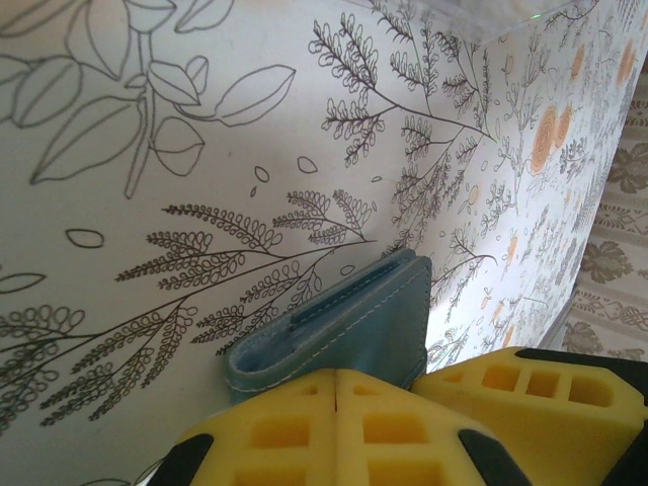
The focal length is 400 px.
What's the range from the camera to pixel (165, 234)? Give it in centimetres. 6.9 cm
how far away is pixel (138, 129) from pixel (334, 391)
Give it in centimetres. 5.9 cm
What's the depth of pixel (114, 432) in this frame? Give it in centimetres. 7.3 cm
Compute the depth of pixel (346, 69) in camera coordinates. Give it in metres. 0.091 m
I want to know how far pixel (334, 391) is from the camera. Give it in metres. 0.078 m
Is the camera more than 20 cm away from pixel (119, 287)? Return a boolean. false
